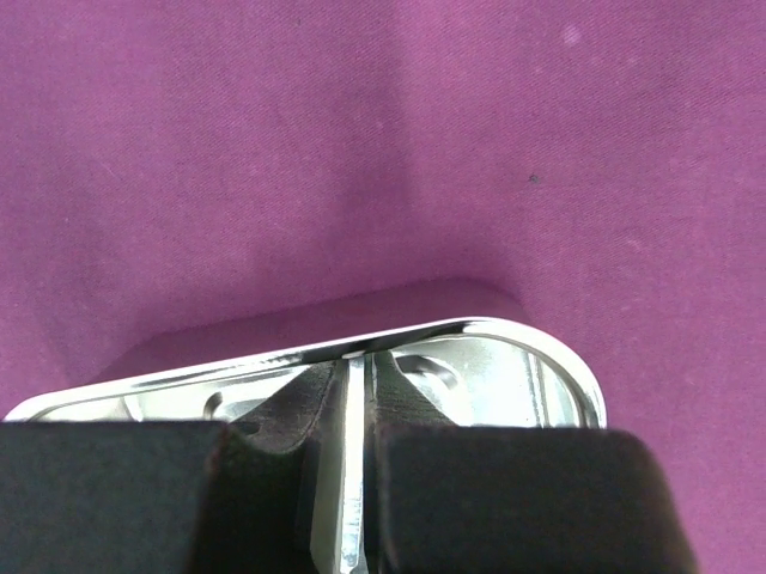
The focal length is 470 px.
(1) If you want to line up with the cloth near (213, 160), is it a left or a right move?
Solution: To line up with the cloth near (213, 160), the gripper must shift left.
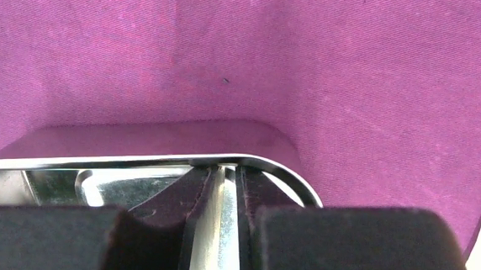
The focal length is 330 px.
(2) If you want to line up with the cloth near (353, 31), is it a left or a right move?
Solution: To line up with the cloth near (353, 31), the gripper must shift right.
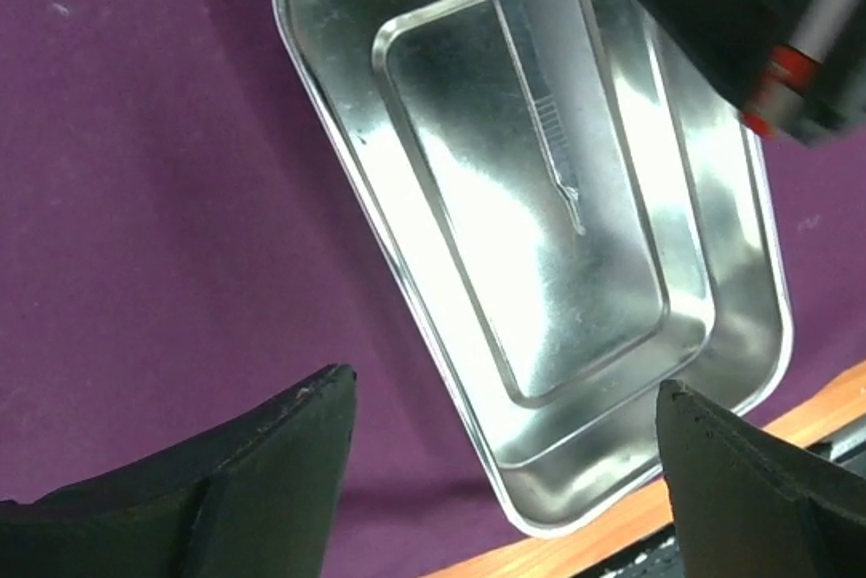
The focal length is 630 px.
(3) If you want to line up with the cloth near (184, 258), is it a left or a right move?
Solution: To line up with the cloth near (184, 258), the gripper must shift left.
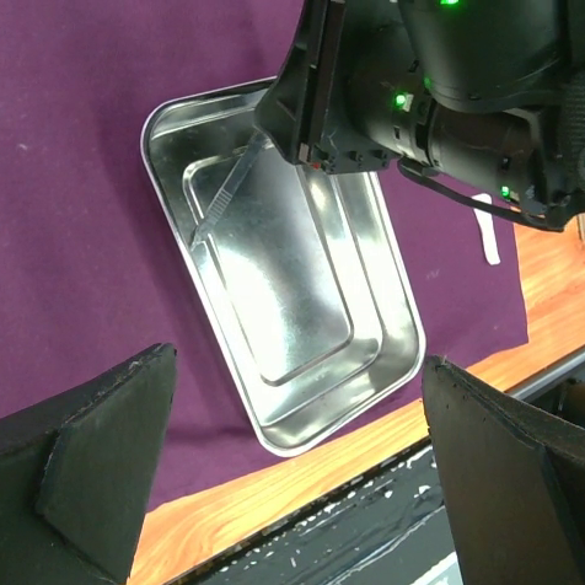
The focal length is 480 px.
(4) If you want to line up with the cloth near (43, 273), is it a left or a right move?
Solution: To line up with the cloth near (43, 273), the gripper must shift left.
